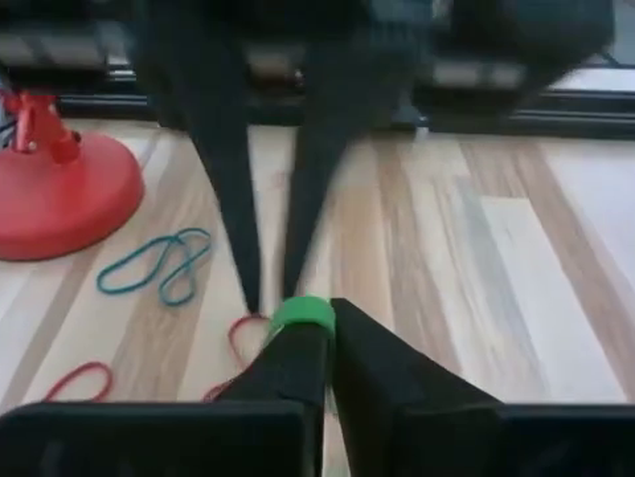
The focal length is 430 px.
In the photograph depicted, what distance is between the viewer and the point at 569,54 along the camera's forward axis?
0.415ft

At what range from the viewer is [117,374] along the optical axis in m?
0.252

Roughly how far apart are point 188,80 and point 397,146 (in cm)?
35.5

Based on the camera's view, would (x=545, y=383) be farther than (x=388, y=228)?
No

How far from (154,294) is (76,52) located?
200mm

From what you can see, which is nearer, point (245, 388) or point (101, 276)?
point (245, 388)

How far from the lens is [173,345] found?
0.880 ft

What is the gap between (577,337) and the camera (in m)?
0.291

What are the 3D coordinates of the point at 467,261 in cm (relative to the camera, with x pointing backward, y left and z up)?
(-33.4, -11.2, -1.8)

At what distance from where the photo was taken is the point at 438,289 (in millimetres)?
313

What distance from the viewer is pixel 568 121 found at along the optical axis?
18.32 inches

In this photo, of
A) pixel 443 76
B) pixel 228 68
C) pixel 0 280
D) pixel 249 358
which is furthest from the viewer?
pixel 0 280

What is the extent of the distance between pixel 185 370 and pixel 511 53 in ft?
0.753

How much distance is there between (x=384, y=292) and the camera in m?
0.309

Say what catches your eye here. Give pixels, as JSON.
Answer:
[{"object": "green rubber band", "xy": [302, 317]}]

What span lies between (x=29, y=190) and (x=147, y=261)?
11.7cm

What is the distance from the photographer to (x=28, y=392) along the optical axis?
239 mm

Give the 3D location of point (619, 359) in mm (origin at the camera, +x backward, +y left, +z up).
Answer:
(-281, -188, -76)
